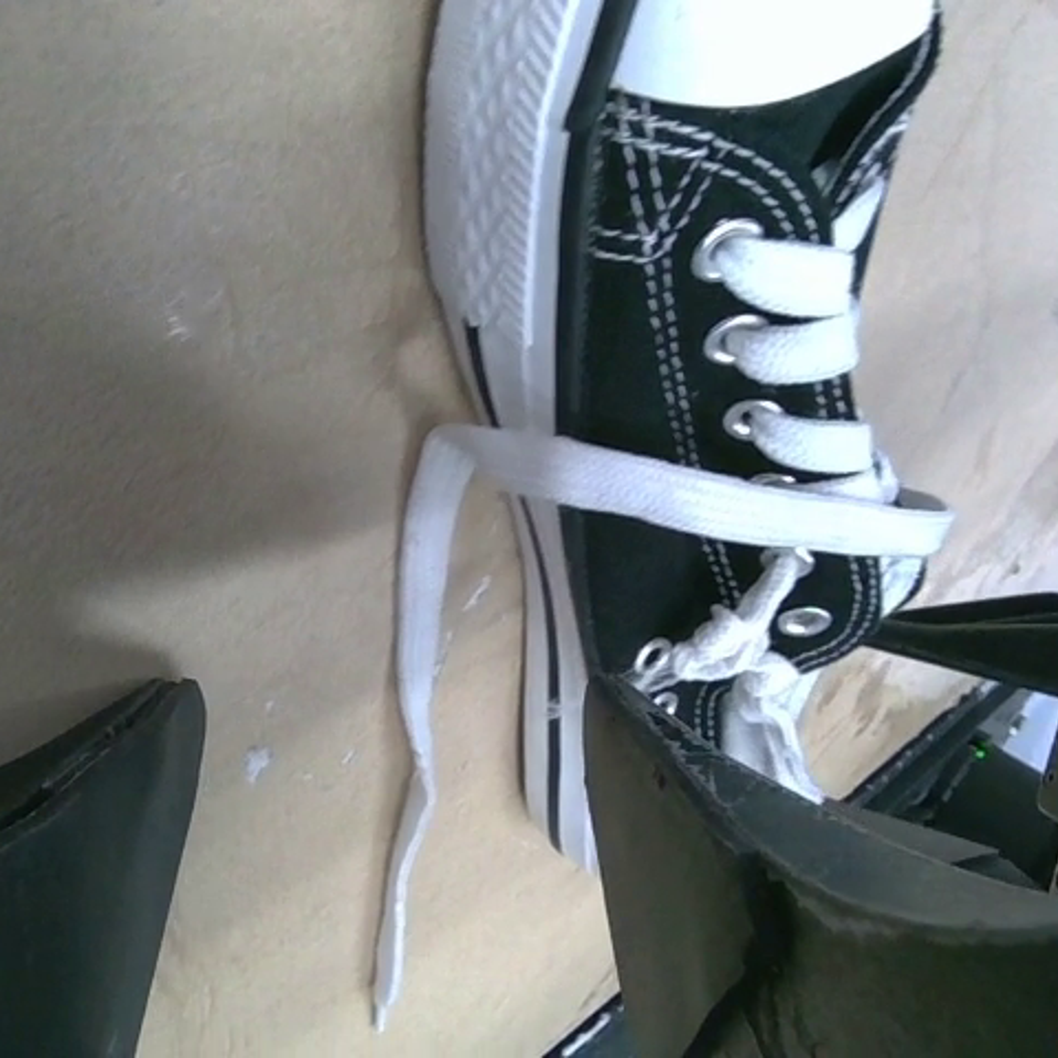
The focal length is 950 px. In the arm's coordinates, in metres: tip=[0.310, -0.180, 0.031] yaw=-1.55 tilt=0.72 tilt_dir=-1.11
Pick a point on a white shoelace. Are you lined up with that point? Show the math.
White shoelace: pixel (832, 516)
Spot straight below the gripper: (306, 627)
Gap right in the image ~ 0.065 m
Gap up in the image ~ 0.023 m
Image right, in the arm's axes = (cos(yaw), sin(yaw)) = (cos(-1.55), sin(-1.55)) = (0.021, -1.000)
Image up, in the arm's axes = (-sin(yaw), cos(yaw)) = (1.000, 0.021)
Move = gap right * image right + gap up * image up = 0.065 * (0.021, -1.000) + 0.023 * (1.000, 0.021) = (0.024, -0.065) m
New position = tip + move = (0.310, -0.180) + (0.024, -0.065) = (0.334, -0.245) m
Length of the move = sqrt(0.024**2 + (-0.065)**2) = 0.069 m
Lined up (within 0.02 m)? 0.069 >= 0.02, so no
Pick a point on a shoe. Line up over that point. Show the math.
Shoe: pixel (664, 133)
Spot straight below the gripper: (306, 627)
Gap right in the image ~ 0.032 m
Gap up in the image ~ 0.081 m
Image right, in the arm's axes = (cos(yaw), sin(yaw)) = (cos(-1.55), sin(-1.55)) = (0.021, -1.000)
Image up, in the arm's axes = (-sin(yaw), cos(yaw)) = (1.000, 0.021)
Move = gap right * image right + gap up * image up = 0.032 * (0.021, -1.000) + 0.081 * (1.000, 0.021) = (0.082, -0.030) m
New position = tip + move = (0.310, -0.180) + (0.082, -0.030) = (0.392, -0.210) m
Length of the move = sqrt(0.082**2 + (-0.030)**2) = 0.087 m
Lined up before the move (within 0.02 m)? 0.087 >= 0.02, so no
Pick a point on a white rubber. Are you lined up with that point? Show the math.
White rubber: pixel (501, 276)
Spot straight below the gripper: (306, 627)
Gap right in the image ~ 0.022 m
Gap up in the image ~ 0.062 m
Image right, in the arm's axes = (cos(yaw), sin(yaw)) = (cos(-1.55), sin(-1.55)) = (0.021, -1.000)
Image up, in the arm's axes = (-sin(yaw), cos(yaw)) = (1.000, 0.021)
Move = gap right * image right + gap up * image up = 0.022 * (0.021, -1.000) + 0.062 * (1.000, 0.021) = (0.062, -0.021) m
New position = tip + move = (0.310, -0.180) + (0.062, -0.021) = (0.372, -0.201) m
Length of the move = sqrt(0.062**2 + (-0.021)**2) = 0.065 m
Lined up (within 0.02 m)? 0.065 >= 0.02, so no
